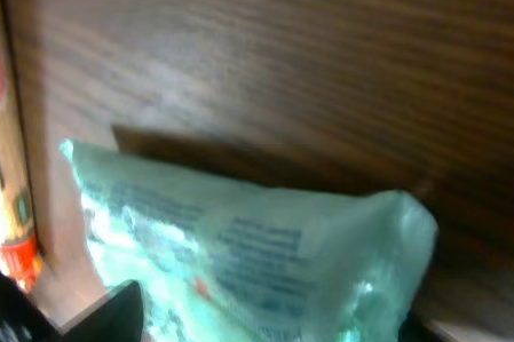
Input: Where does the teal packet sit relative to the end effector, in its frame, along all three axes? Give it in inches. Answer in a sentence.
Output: For the tool tip to get to the teal packet, move it 0.2in to the right, 0.8in up and 0.4in back.
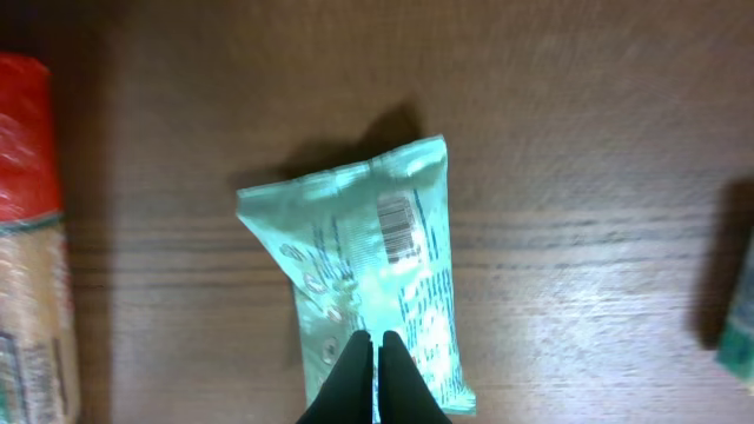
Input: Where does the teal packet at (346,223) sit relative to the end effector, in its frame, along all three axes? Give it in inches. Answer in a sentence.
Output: For the tool tip to get to the teal packet at (346,223), move it 0.4in to the left, 0.2in up and 2.4in forward.
